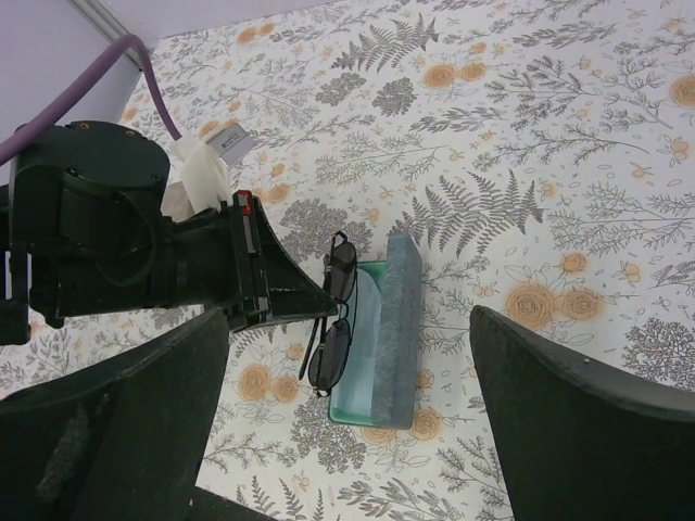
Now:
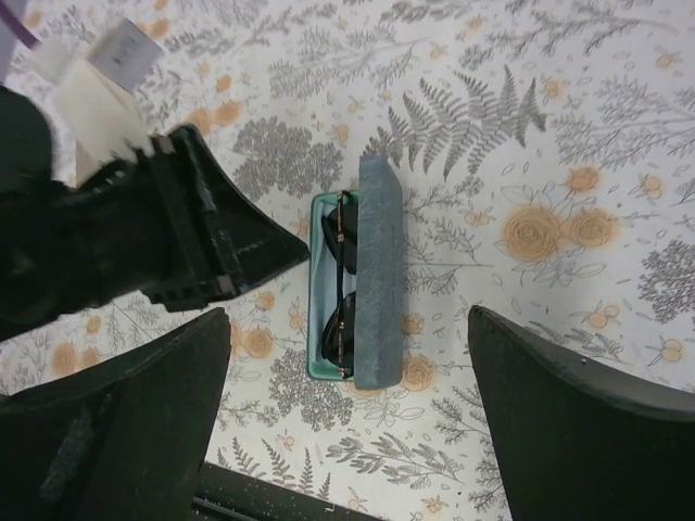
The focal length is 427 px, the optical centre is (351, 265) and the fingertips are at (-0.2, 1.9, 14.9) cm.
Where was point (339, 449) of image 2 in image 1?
[350, 492]
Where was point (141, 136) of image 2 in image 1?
[228, 193]
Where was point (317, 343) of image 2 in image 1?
[339, 391]
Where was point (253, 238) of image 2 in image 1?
[288, 285]
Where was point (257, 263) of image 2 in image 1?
[289, 305]
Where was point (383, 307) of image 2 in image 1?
[400, 355]
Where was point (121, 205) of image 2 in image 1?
[202, 237]
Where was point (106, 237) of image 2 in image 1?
[188, 258]
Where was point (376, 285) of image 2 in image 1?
[395, 336]
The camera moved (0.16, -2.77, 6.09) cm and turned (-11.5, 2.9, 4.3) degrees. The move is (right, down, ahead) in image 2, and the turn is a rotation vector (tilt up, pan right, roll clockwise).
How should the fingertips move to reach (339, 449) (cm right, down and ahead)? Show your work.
In image 1: (350, 492)
Lens distortion: small
With the camera's turn undone = (350, 492) rotated by (11.5, -2.9, -4.3) degrees = (342, 392)
Disparity in y = 392 - 449 = -57 px
Pixels from centre = 392 - 265 = 127 px
Depth = (focal length * move down - pixels from centre * move ahead) / disparity = (427 * (-2.77) - 127 * 6.09) / (-57) = (-1182.79 - 773.43) / (-57) = -1956.22 / (-57) = 34.3 cm
Right of the camera ~ -1.0 cm
Down from the camera ~ 14.9 cm
From the fingertips = (right, down, depth) - fingertips = (-1.0, 14.9, 34.3) - (-0.2, 1.9, 14.9) = (-0.8, 13.0, 19.4) cm
Would the fingertips close on that exact spot? no
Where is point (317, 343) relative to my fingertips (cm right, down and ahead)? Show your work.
In image 1: (339, 391)
Lens distortion: small
With the camera's turn undone = (339, 391) rotated by (11.5, -2.9, -4.3) degrees = (324, 303)
Disparity in y = 303 - 343 = -40 px
Pixels from centre = 303 - 265 = 38 px
Depth = (focal length * move down - pixels from centre * move ahead) / disparity = (427 * (-2.77) - 38 * 6.09) / (-40) = (-1182.79 - 231.42) / (-40) = -1414.21 / (-40) = 35.4 cm
Right of the camera = (x - centre x) * depth / focal length = (317 - 351) * 35.4 / 427 = -2.8 cm
Down from the camera = (y - centre y) * depth / focal length = (343 - 265) * 35.4 / 427 = 6.5 cm
From the fingertips = (right, down, depth) - fingertips = (-2.8, 6.5, 35.4) - (-0.2, 1.9, 14.9) = (-2.6, 4.6, 20.5) cm
Would the fingertips close on that exact spot? no
